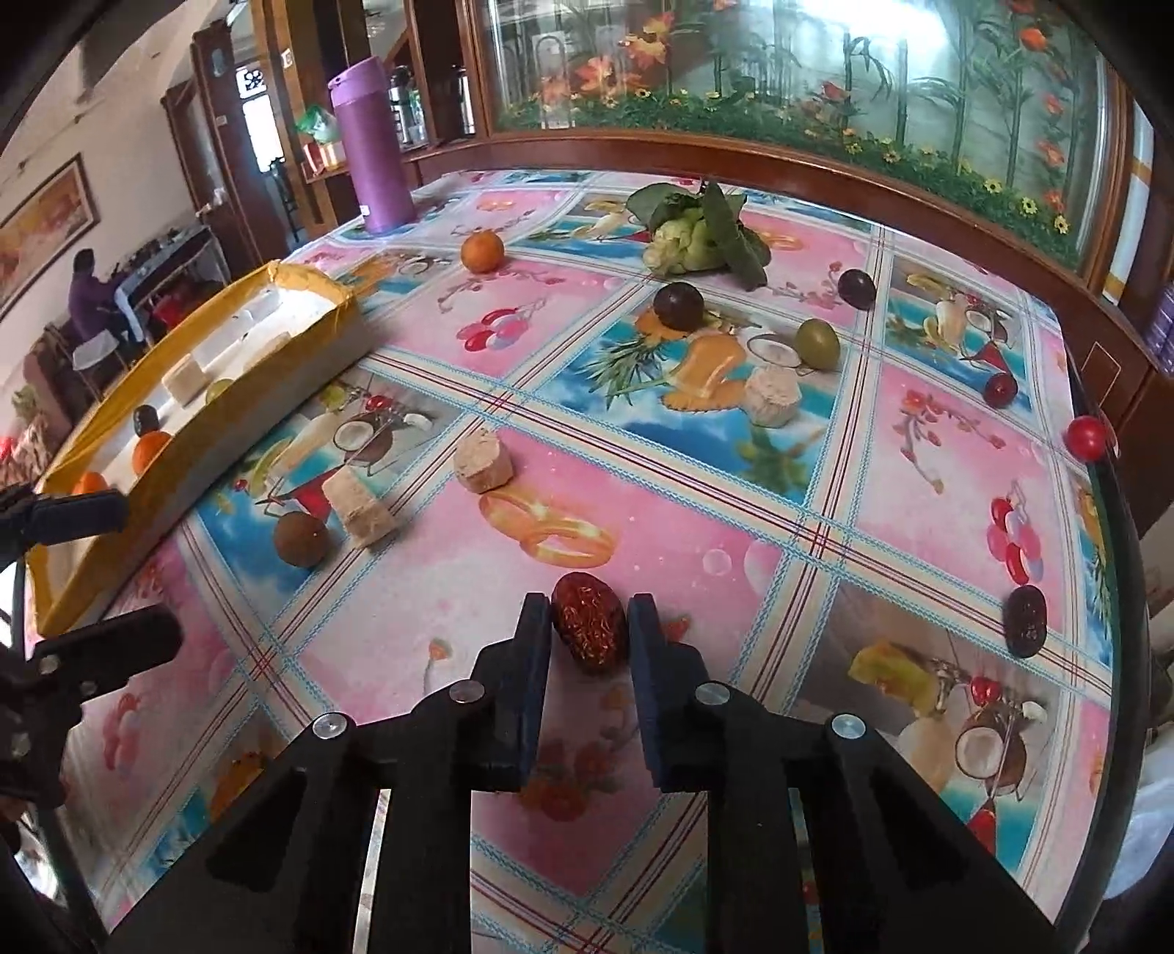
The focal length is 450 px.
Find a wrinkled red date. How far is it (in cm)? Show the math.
Position in the image: (588, 614)
Edges: (564, 575), (618, 666)
Apparent span = sqrt((618 - 564)^2 + (666 - 575)^2) = 106 px
Physical span ≈ 3.0 cm
Depth = focal length * physical span / apparent span = 450 * 3.0 / 106 = 12.7 cm
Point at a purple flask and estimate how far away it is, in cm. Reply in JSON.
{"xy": [373, 180], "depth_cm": 37.8}
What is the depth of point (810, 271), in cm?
27.0
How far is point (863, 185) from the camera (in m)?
0.70
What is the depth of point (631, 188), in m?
0.37
